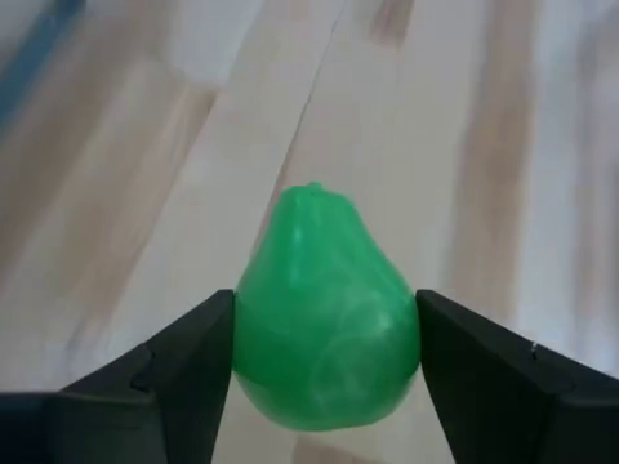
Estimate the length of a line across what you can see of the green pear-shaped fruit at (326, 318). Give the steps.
True span ≈ 5.6 cm
Edges: (326, 191), (326, 429)
Span in the image = 429 - 191 = 238 px
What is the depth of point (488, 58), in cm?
26.9
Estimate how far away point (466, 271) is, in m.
0.211
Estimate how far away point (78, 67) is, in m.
0.205
